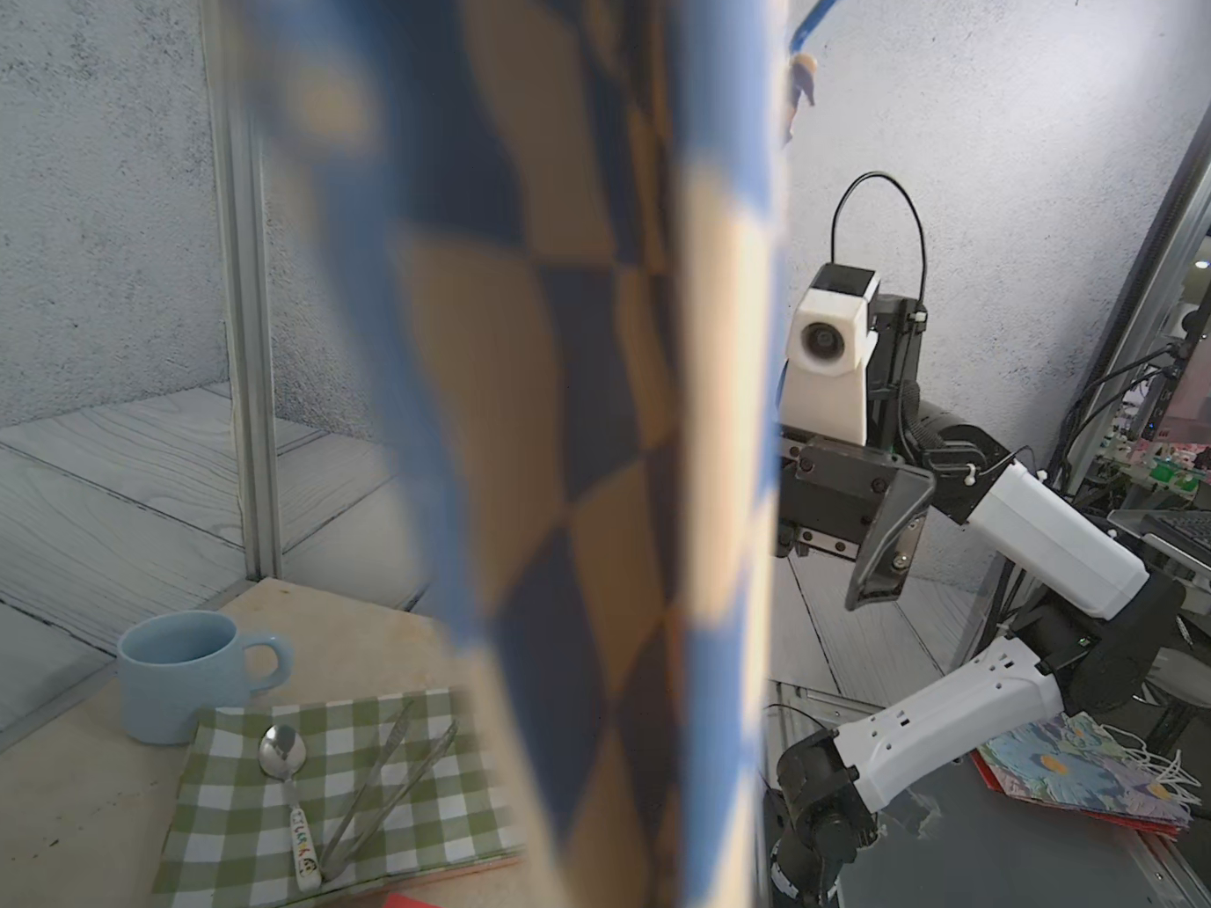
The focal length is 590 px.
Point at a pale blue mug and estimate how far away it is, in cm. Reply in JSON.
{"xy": [182, 651], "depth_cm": 58.1}
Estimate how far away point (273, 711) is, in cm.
58.5
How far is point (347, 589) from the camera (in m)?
0.838
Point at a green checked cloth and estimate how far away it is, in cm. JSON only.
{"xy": [222, 878], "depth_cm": 45.7}
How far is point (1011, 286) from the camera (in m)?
0.670
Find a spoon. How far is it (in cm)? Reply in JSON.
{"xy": [281, 750], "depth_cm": 55.3}
